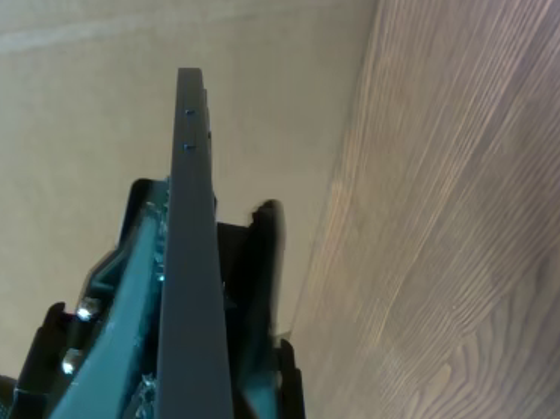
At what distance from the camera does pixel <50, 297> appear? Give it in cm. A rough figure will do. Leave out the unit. 60
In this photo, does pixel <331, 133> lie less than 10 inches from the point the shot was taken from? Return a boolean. False
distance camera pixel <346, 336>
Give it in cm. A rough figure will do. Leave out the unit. 75
